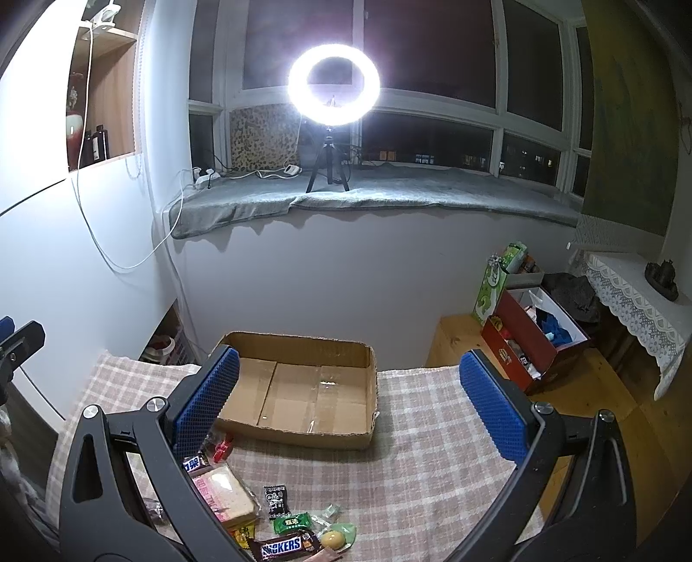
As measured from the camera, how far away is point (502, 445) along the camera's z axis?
0.211 feet

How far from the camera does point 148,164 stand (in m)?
0.581

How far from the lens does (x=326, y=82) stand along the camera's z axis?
3.724ft

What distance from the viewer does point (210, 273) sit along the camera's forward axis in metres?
0.783

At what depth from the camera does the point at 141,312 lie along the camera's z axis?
599mm

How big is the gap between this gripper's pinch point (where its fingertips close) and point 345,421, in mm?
285

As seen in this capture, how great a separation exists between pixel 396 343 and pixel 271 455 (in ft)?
2.464

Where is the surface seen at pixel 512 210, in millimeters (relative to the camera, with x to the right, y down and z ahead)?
(552, -210, 750)

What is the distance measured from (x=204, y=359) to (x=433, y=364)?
0.943 m

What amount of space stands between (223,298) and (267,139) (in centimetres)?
83.2

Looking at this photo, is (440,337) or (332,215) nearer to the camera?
(332,215)

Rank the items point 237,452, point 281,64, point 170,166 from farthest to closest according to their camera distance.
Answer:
point 281,64, point 170,166, point 237,452

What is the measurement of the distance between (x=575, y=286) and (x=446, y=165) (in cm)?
98.4

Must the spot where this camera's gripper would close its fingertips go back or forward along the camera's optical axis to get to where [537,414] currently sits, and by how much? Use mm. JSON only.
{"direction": "back", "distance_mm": 70}

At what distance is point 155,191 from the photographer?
0.644m

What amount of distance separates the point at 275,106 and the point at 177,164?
619 millimetres

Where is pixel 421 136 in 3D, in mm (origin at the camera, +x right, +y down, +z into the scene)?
(416, -763, 1308)

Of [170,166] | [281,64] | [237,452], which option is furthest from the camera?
[281,64]

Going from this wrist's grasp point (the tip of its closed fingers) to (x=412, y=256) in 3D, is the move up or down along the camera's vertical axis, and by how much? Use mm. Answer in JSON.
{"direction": "up", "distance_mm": 89}

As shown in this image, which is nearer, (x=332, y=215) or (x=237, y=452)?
(x=237, y=452)

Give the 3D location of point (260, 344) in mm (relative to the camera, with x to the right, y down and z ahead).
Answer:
(-150, 123, 434)

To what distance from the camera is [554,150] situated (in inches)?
52.40

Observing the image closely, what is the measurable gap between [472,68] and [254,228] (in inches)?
60.04

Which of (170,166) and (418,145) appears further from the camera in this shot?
(418,145)

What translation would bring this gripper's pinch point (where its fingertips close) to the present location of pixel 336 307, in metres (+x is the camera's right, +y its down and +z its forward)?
(-0.038, 0.076, 0.750)

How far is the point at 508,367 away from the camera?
2.214 feet

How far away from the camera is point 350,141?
1302 mm
